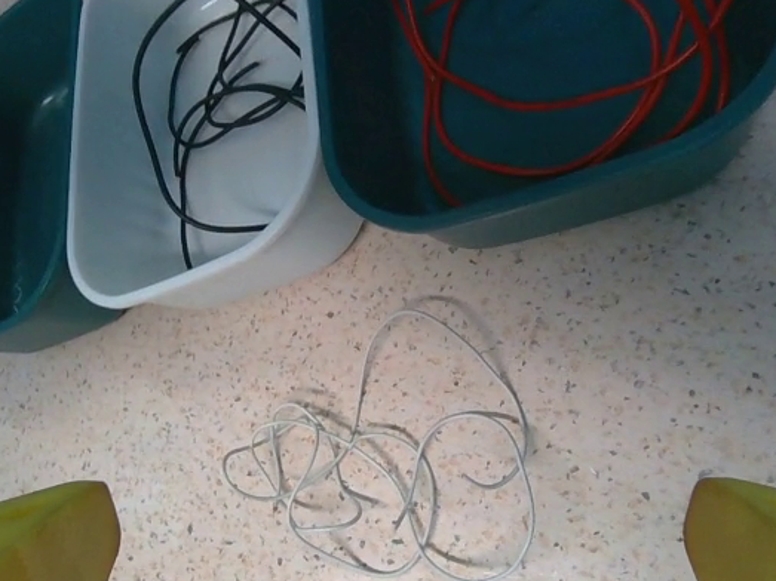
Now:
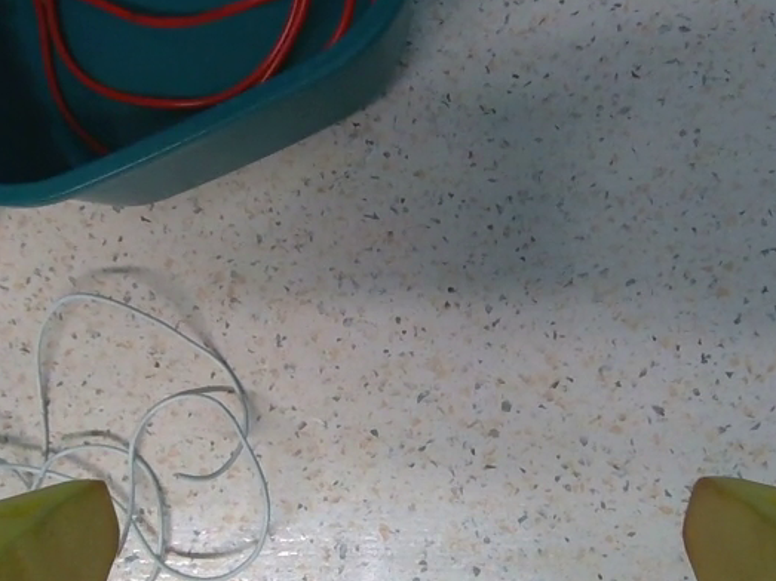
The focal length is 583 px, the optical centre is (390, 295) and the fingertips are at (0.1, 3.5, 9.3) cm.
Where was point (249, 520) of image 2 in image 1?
[506, 542]
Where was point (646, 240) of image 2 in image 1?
out of view
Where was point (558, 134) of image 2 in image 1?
out of view
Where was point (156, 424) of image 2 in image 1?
[444, 433]
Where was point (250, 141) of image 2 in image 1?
[579, 208]
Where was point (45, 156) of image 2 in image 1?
[409, 201]
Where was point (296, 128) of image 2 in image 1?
[624, 202]
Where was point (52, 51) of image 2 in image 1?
[430, 124]
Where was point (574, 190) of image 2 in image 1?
out of view
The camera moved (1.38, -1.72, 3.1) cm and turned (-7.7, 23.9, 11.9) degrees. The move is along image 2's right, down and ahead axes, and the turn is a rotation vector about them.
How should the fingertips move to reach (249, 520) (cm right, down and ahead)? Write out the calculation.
Match in image 1: (506, 542)
Lens distortion: small
Without the rotation = (506, 542) rotated by (7.7, -23.9, -11.9) degrees = (299, 449)
Parallax in y = 449 - 520 = -71 px
Pixels from centre = 449 - 295 = 154 px
Depth = (focal length · move down - pixels from centre · move ahead) / parallax = (583 · (-1.72) - 154 · 3.1) / (-71) = (-1002.76 - 477.4) / (-71) = -1480.16 / (-71) = 20.8 cm
Right of the camera = (x - centre x) · depth / focal length = (249 - 390) · 20.8 / 583 = -5.0 cm
Down from the camera = (y - centre y) · depth / focal length = (520 - 295) · 20.8 / 583 = 8.0 cm
Offset = (right, down, depth) - fingertips = (-5.0, 8.0, 20.8) - (0.1, 3.5, 9.3) = (-5.1, 4.5, 11.5) cm
Between the fingers? no
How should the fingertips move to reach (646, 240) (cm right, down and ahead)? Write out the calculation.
Match in image 1: out of view, so can't triangulate
Depth by eye ≈ 19.5 cm
Right of the camera = (x - centre x) · depth / focal length = (646 - 390) · 19.5 / 583 = 8.6 cm
Down from the camera = (y - centre y) · depth / focal length = (240 - 295) · 19.5 / 583 = -1.8 cm
Offset = (right, down, depth) - fingertips = (8.6, -1.8, 19.5) - (0.1, 3.5, 9.3) = (8.5, -5.3, 10.2) cm
Between the fingers? no
